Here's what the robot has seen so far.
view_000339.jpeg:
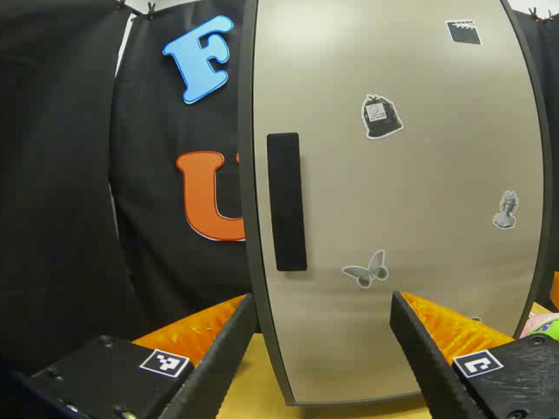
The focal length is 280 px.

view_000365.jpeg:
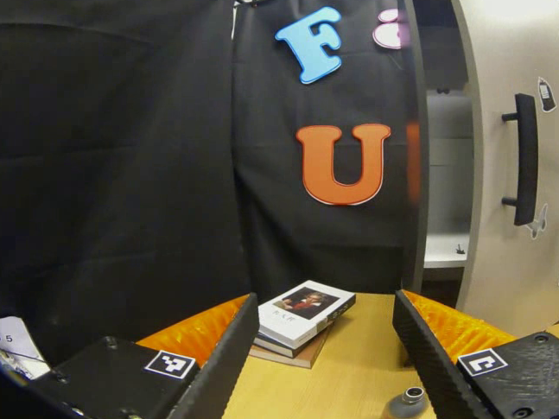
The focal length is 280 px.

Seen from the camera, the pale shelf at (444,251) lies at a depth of 409 mm.
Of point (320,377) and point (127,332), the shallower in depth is point (320,377).
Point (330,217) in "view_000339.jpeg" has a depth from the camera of 267 mm.
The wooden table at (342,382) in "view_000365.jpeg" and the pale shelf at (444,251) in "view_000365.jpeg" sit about 385 mm from each other.
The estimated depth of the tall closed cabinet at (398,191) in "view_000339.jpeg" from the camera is 252 mm.
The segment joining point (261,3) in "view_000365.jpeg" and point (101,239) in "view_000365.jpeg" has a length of 1080 mm.
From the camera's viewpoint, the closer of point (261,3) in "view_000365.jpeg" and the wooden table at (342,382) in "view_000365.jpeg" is the wooden table at (342,382) in "view_000365.jpeg".
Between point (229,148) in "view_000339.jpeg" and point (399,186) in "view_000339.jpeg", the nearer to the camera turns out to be point (399,186) in "view_000339.jpeg".
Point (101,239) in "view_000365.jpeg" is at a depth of 607 mm.
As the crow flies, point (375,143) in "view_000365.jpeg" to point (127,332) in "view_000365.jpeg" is 980 mm.
